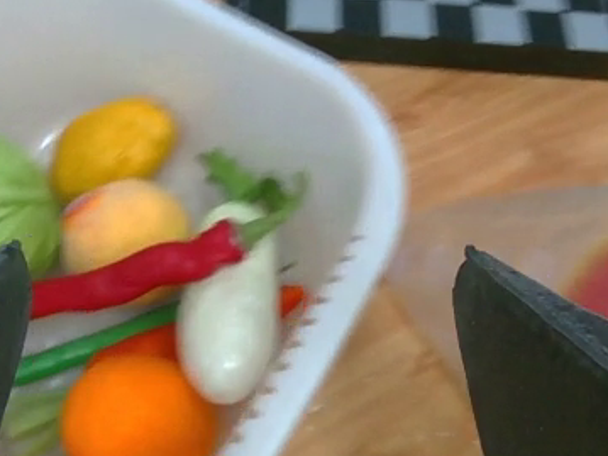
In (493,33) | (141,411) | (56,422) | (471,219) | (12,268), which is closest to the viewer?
(12,268)

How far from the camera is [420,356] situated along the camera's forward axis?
1.580 ft

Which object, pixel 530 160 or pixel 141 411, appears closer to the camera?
pixel 141 411

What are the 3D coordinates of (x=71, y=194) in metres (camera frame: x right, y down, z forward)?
(-0.149, -0.022, 0.457)

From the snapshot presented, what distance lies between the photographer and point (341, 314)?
1.084 feet

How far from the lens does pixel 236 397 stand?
0.374 meters

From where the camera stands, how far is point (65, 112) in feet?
1.589

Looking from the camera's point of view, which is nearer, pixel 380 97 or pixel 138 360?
pixel 138 360

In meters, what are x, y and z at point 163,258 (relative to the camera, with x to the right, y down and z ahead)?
(-0.076, 0.016, 0.391)

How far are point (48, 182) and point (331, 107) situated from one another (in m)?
0.198

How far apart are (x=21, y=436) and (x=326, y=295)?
20.2 cm

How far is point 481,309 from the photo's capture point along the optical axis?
0.444 ft

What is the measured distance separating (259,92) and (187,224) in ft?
0.294

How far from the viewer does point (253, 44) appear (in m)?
0.397

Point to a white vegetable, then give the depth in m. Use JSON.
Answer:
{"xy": [229, 314], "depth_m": 0.383}

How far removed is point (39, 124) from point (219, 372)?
0.738 feet

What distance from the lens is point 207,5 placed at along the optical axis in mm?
404

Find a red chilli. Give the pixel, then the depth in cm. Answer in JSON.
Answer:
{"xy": [136, 270], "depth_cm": 39.2}

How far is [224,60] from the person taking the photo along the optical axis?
1.373 feet
